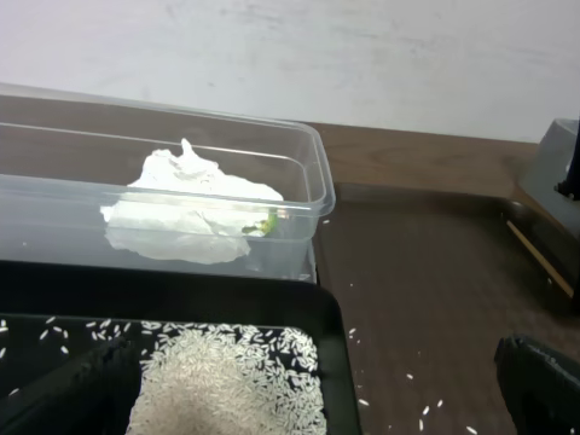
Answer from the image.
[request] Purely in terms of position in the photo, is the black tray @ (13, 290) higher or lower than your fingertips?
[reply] higher
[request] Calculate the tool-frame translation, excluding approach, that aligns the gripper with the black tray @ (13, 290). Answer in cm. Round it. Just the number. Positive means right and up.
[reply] [-19, -8]
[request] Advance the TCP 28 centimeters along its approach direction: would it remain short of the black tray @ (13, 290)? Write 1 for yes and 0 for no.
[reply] 0
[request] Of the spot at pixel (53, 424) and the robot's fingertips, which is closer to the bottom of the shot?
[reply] the spot at pixel (53, 424)
